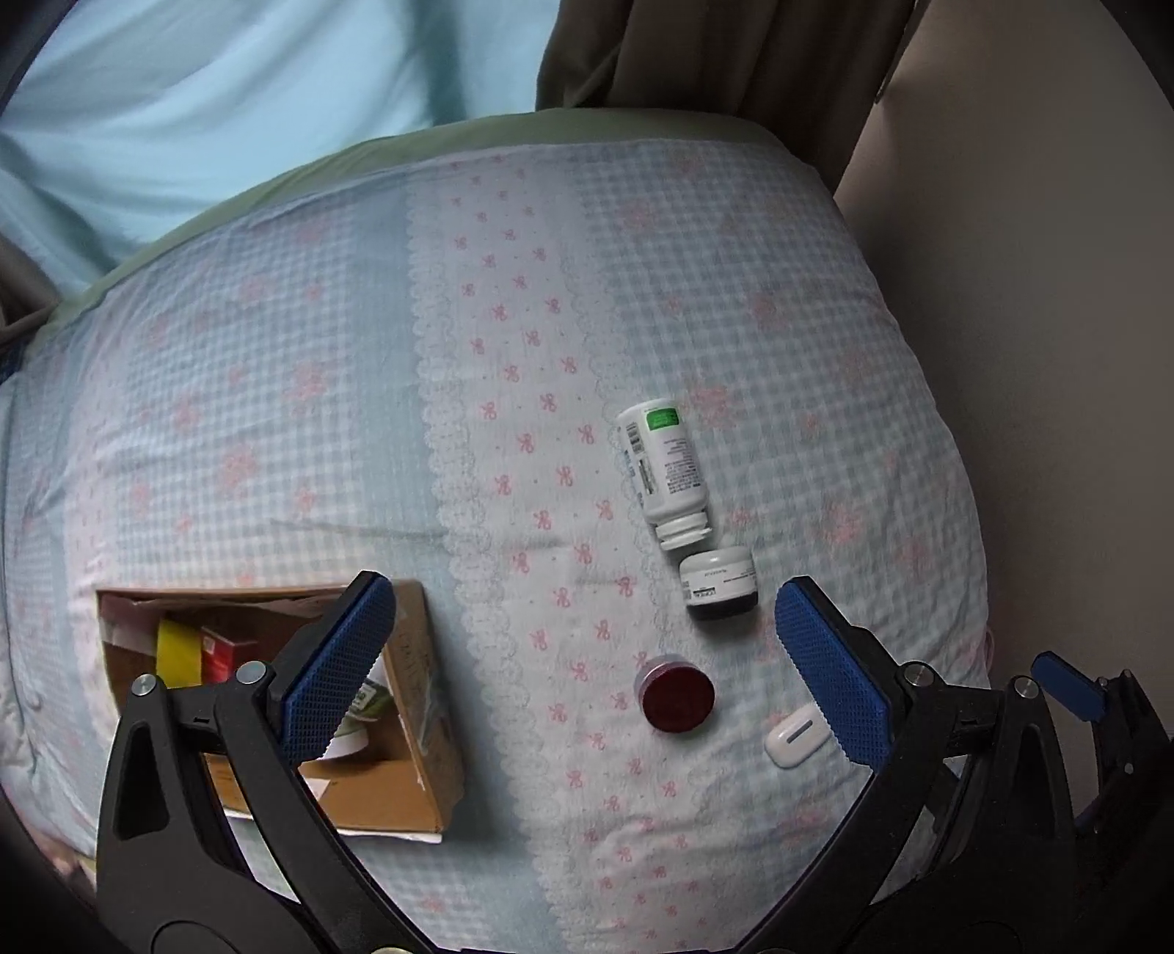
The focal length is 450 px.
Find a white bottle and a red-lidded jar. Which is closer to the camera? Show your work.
White bottle: pixel (662, 461), depth ≈ 30.8 cm
Red-lidded jar: pixel (674, 693), depth ≈ 27.3 cm
Comparison: 27.3 < 30.8
Closer to the camera: red-lidded jar
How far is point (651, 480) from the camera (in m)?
0.31
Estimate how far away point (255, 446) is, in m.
0.33
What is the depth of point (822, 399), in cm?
37.0
